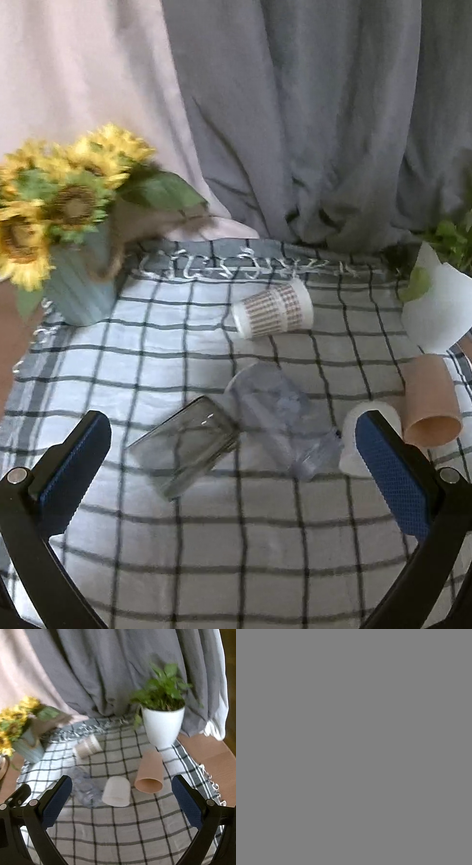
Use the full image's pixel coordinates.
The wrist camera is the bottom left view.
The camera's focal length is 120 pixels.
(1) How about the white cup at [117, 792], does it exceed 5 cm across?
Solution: yes
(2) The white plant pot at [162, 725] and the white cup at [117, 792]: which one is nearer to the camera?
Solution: Looks like the white cup.
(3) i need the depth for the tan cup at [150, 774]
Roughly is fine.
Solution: It's roughly 28 cm from the lens.
